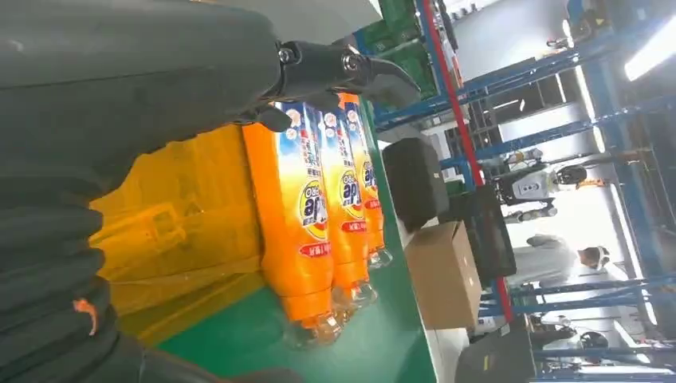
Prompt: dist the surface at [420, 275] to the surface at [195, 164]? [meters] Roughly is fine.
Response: The surface at [420, 275] and the surface at [195, 164] sit about 0.67 m from each other.

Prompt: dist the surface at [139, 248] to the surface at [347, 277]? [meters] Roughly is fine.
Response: The surface at [139, 248] and the surface at [347, 277] sit about 0.24 m from each other.

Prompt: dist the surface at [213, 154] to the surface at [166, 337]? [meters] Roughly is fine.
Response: The surface at [213, 154] and the surface at [166, 337] sit about 0.17 m from each other.

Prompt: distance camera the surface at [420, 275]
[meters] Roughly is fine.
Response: From where the picture was taken, the surface at [420, 275] is about 0.86 m away.

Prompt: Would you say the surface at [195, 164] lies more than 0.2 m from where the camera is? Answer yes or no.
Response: Yes

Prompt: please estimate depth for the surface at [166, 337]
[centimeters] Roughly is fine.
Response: From where the picture was taken, the surface at [166, 337] is about 27 cm away.

